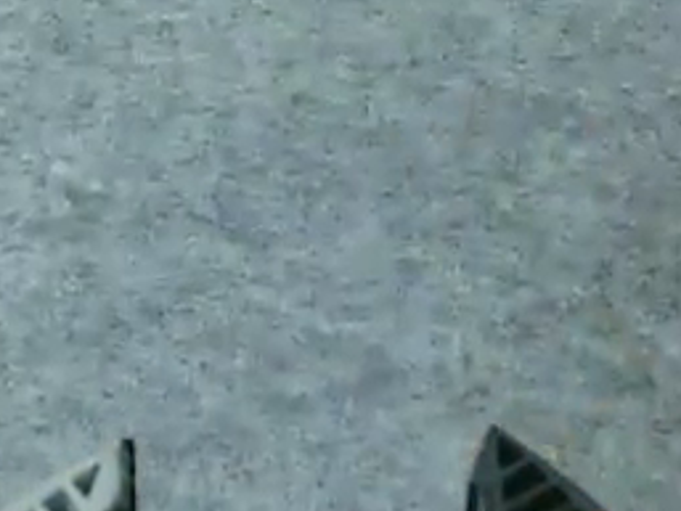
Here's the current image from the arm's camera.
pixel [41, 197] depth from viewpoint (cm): 29
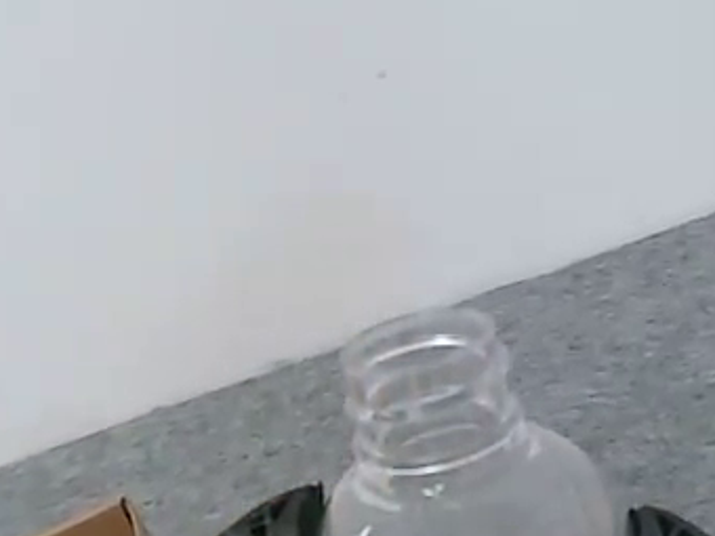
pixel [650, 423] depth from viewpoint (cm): 36
